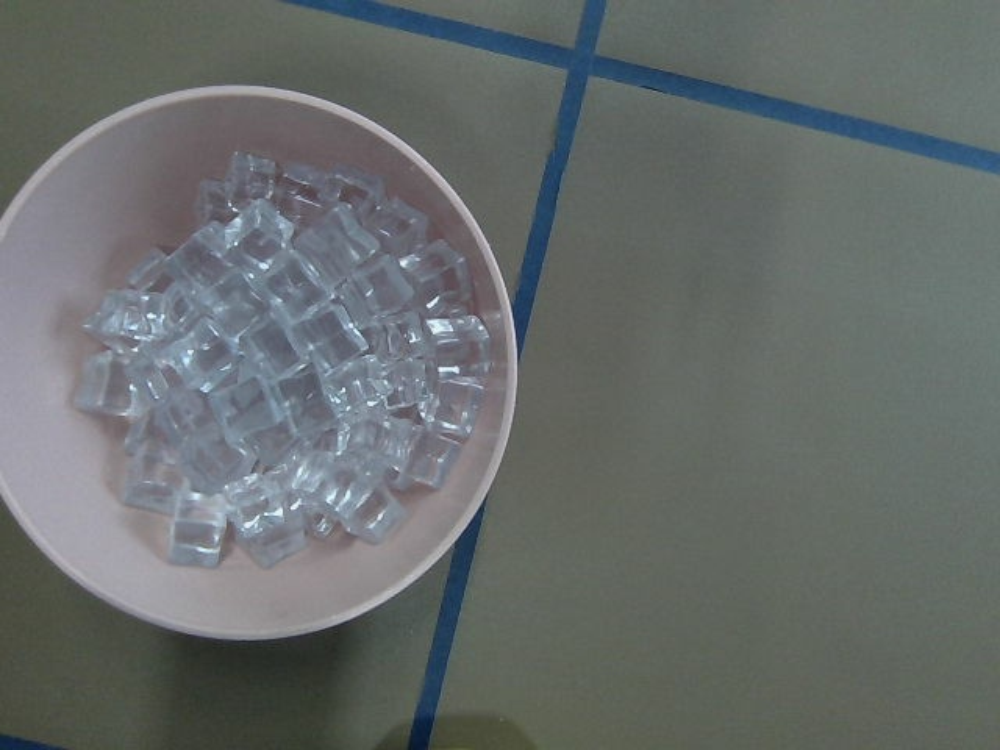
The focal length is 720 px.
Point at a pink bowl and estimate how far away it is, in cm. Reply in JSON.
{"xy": [113, 196], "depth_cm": 28.8}
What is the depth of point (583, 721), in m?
0.367
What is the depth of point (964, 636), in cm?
36.5
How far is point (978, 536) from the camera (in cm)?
36.2
